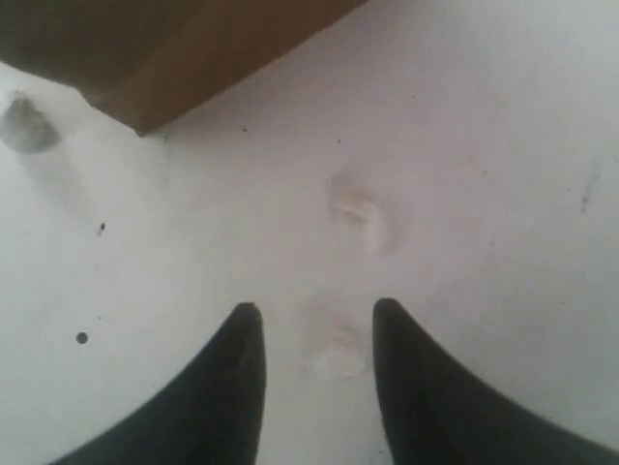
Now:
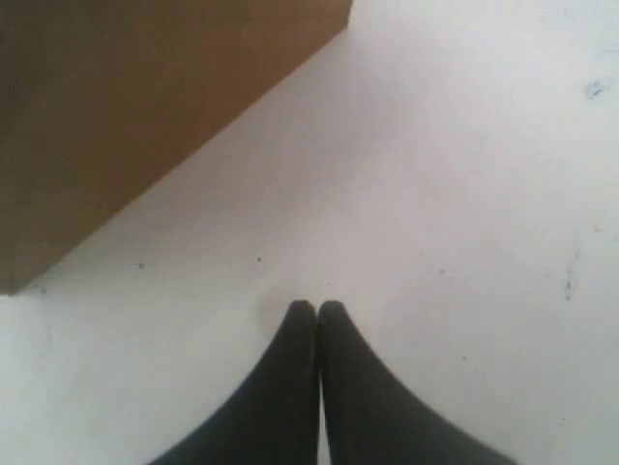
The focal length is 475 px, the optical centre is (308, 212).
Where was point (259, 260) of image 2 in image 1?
[339, 142]
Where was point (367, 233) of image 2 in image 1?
[430, 134]
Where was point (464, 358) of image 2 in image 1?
[490, 244]
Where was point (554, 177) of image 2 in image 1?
[591, 112]
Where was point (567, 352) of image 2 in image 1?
[572, 252]
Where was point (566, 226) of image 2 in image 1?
[592, 153]
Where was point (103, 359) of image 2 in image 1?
[208, 199]
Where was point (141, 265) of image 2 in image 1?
[245, 130]
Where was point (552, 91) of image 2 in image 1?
[604, 39]
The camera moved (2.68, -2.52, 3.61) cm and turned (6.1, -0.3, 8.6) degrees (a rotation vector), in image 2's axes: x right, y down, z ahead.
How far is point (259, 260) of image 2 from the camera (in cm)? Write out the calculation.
Match in image 1: (339, 142)
Lens distortion: small
Corrected for the turn = (339, 142) rotated by (-6.1, 0.3, -8.6) degrees = (334, 189)
Disparity in x = 334 - 259 = 75 px
Pixels from centre = 334 - 308 = 26 px
Depth = (focal length × move right - pixels from centre × move ahead) / disparity = (475 × 2.68 - 26 × 3.61) / 75 = (1273 - 93.86) / 75 = 1179.14 / 75 = 15.7 cm
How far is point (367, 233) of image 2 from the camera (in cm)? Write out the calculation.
Match in image 1: (430, 134)
Lens distortion: small
Corrected for the turn = (430, 134) rotated by (-6.1, 0.3, -8.6) degrees = (422, 168)
Disparity in y = 168 - 233 = -65 px
Pixels from centre = 168 - 212 = -44 px
Depth = (focal length × move down - pixels from centre × move ahead) / disparity = (475 × (-2.52) - (-44) × 3.61) / (-65) = (-1197 - (-158.84)) / (-65) = -1038.16 / (-65) = 16.0 cm
